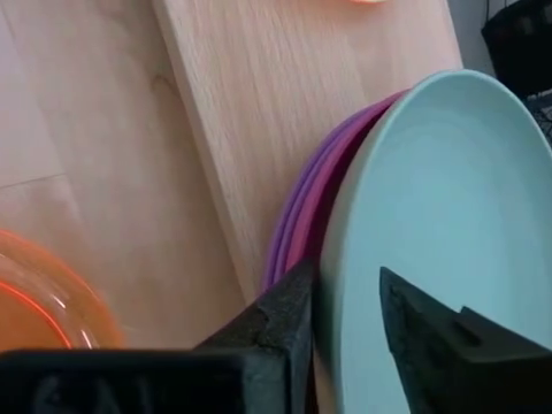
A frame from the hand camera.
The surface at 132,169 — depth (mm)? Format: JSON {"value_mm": 177}
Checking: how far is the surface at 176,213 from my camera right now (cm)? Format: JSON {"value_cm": 19}
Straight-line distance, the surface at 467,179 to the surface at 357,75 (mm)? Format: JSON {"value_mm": 78}
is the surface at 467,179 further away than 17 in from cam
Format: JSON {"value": false}
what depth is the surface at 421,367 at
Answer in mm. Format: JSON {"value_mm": 72}
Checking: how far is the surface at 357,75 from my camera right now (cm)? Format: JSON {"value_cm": 19}
